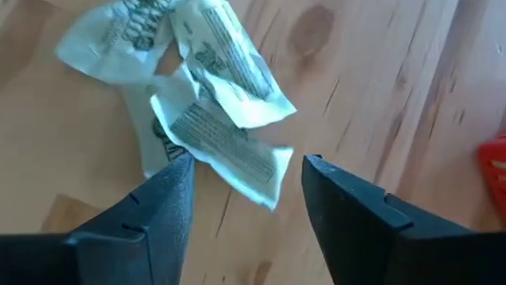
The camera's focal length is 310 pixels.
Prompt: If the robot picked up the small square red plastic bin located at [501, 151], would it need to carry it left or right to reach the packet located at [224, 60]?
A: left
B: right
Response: A

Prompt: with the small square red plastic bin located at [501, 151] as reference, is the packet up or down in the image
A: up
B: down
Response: A

